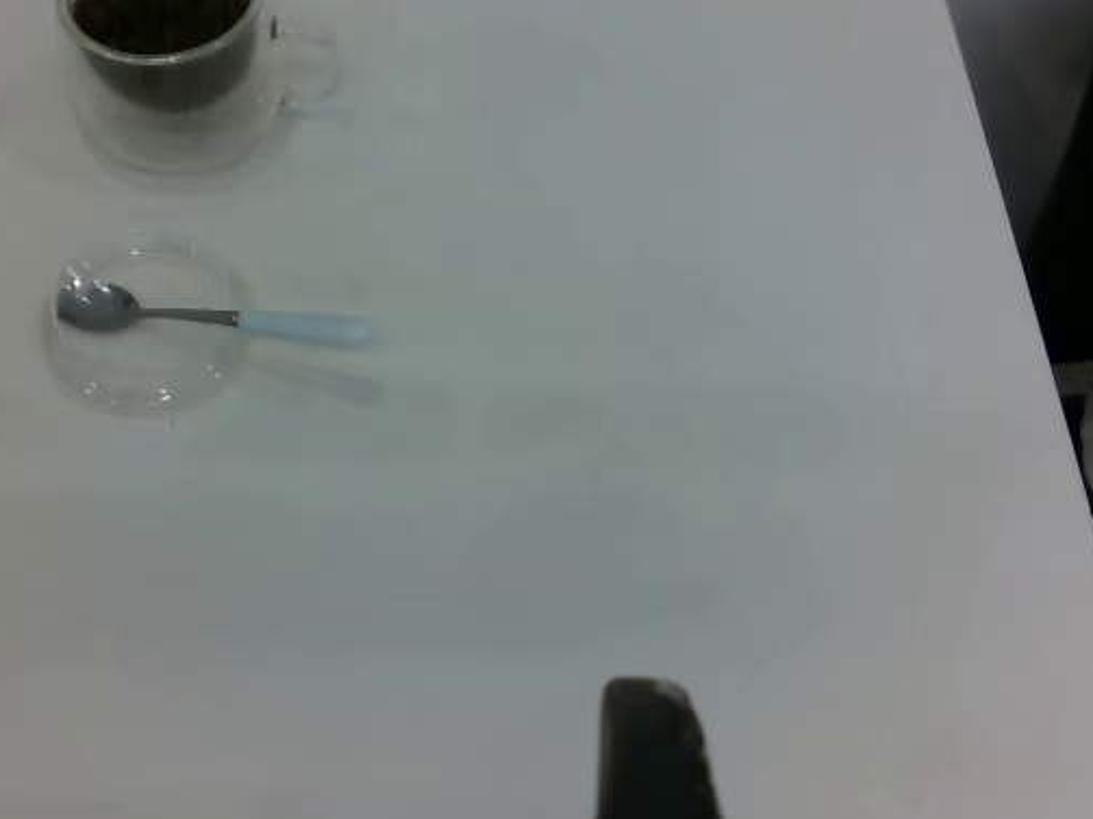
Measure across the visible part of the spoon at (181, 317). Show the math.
Real size ≈ 13.2 cm
Edges: (57, 300), (364, 344)
Size in pixels = √((364 − 57)² + (344 − 300)²) = 310 px
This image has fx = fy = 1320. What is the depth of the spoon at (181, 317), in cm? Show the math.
Distance = focal length × real size ÷ size in pixels = 1320 × 13.2 ÷ 310 = 56.2 cm
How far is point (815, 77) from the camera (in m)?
0.654
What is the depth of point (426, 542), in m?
0.515
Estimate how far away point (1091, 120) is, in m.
0.868
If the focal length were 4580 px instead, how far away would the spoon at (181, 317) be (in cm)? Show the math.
Distance = focal length × real size ÷ size in pixels = 4580 × 13.2 ÷ 310 = 195.0 cm
